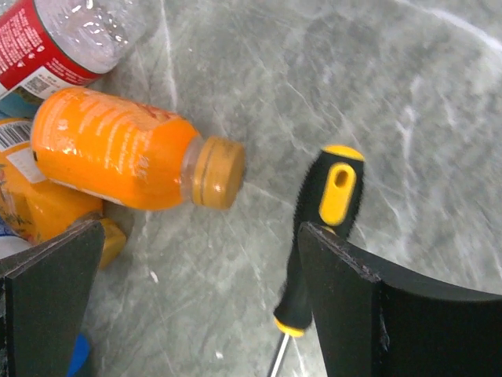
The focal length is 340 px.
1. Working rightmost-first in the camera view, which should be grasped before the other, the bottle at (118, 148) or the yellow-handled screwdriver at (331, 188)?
the yellow-handled screwdriver
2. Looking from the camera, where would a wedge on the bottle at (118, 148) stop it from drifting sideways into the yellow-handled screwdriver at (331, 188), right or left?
right
